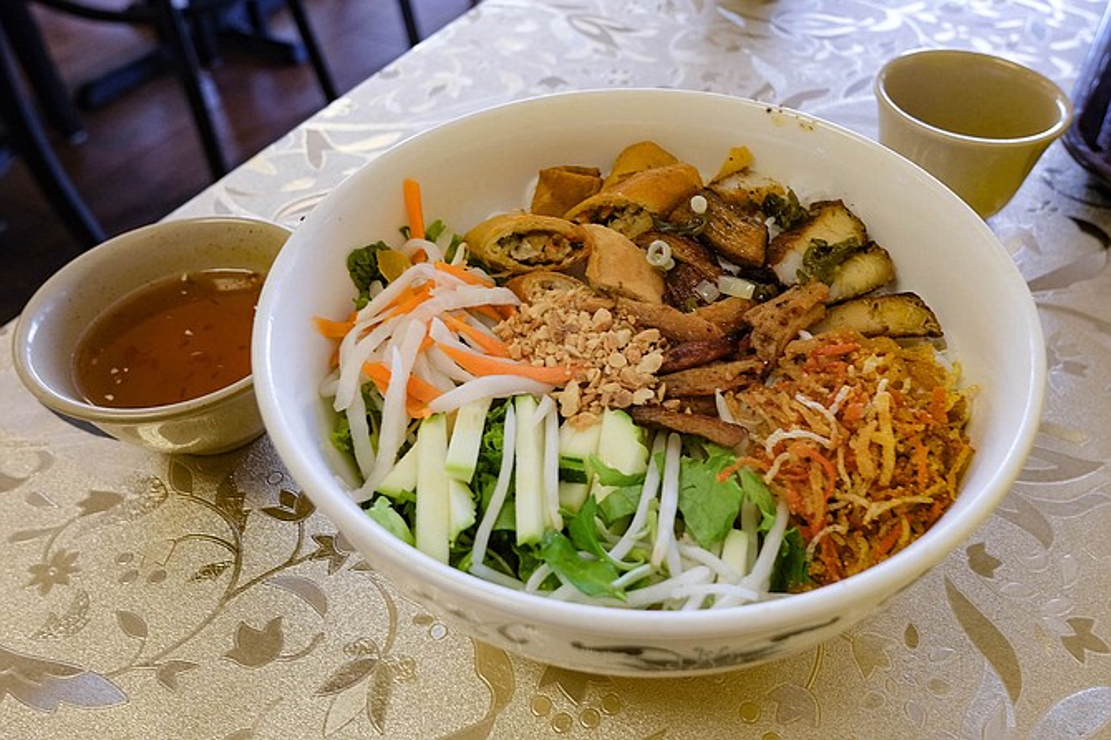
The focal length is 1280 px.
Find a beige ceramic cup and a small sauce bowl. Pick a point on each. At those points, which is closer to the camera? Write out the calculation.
Beige ceramic cup: pixel (970, 120), depth ≈ 45.4 cm
Small sauce bowl: pixel (120, 282), depth ≈ 38.6 cm
Depths: 38.6 < 45.4
Closer to the camera: small sauce bowl
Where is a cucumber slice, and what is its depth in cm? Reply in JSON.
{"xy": [433, 488], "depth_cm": 32.7}
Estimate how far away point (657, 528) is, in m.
0.324
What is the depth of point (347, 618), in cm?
34.7
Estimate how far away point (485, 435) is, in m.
0.343
